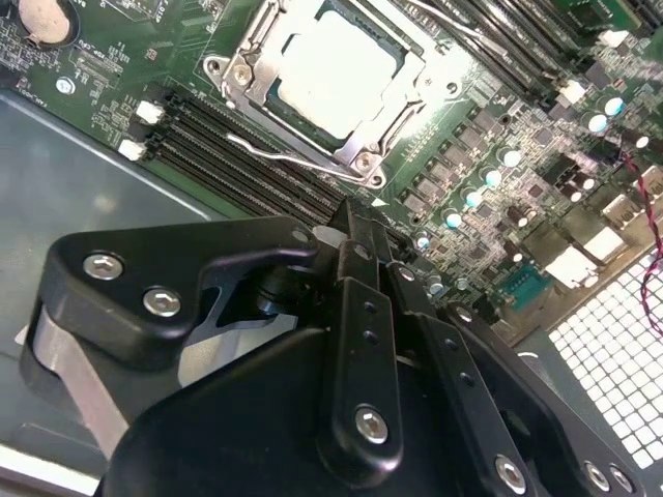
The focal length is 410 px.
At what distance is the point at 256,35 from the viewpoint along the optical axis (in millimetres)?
173

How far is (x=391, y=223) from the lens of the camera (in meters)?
0.225

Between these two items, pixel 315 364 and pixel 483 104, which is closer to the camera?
pixel 315 364

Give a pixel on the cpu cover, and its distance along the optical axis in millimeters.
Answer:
(365, 145), 200 millimeters

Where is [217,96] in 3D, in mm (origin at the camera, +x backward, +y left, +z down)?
(-191, 52, -70)

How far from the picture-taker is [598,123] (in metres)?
0.190

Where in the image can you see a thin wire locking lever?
[275, 156]

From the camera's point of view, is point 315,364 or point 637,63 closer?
point 315,364

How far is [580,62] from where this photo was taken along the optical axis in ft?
0.569

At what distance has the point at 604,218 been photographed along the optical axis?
20.4cm

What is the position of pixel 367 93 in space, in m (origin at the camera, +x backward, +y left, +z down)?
(-0.184, -0.017, -0.069)

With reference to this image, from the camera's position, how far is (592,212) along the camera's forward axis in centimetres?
20.8

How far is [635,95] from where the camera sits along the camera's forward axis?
0.632 ft

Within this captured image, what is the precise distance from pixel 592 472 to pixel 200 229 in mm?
93

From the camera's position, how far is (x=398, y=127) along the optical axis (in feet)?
0.641

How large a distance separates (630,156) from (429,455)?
0.204m

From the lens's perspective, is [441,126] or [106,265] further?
[441,126]

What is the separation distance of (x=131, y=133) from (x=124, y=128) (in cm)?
2.1

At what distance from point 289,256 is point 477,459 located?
0.060m
